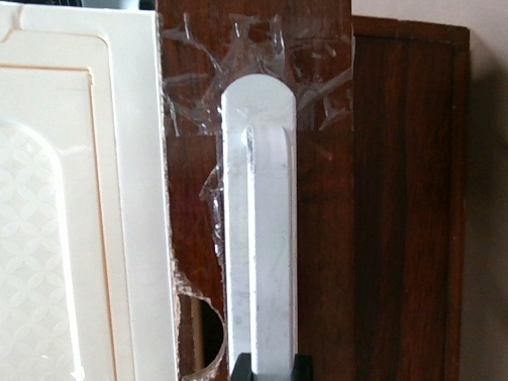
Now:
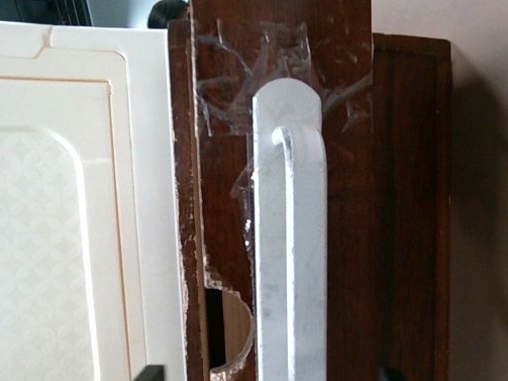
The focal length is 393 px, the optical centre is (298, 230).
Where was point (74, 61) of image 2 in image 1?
[48, 46]
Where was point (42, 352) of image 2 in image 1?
[19, 370]
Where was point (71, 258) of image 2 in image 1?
[49, 267]
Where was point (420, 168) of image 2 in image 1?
[434, 168]
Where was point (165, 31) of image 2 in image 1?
[153, 14]
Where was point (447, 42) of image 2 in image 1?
[466, 30]
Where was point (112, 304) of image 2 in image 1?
[96, 318]
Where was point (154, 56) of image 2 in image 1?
[140, 41]
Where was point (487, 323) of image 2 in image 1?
[504, 339]
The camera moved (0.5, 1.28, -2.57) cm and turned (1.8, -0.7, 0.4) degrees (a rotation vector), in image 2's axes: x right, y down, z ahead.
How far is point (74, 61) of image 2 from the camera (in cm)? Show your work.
In image 1: (48, 46)
Lens distortion: small
With the camera's turn undone = (48, 46) rotated by (-1.8, 0.7, -0.4) degrees = (57, 64)
Disparity in x = 57 - 74 = -17 px
Pixels from centre = 57 - 298 = -241 px
Depth = (focal length × move right - pixels from centre × move ahead) / disparity = (393 × 0.5 - (-241) × (-2.57)) / (-17) = (196.5 - 619.37) / (-17) = -422.87 / (-17) = 24.9 cm
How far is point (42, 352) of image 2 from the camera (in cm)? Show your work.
In image 1: (19, 370)
Lens distortion: small
With the camera's turn undone = (19, 370) rotated by (-1.8, 0.7, -0.4) degrees = (24, 385)
Disparity in y = 385 - 352 = 33 px
Pixels from centre = 385 - 230 = 155 px
Depth = (focal length × move down - pixels from centre × move ahead) / disparity = (393 × 1.28 - 155 × (-2.57)) / 33 = (503.04 - (-398.35)) / 33 = 901.39 / 33 = 27.3 cm
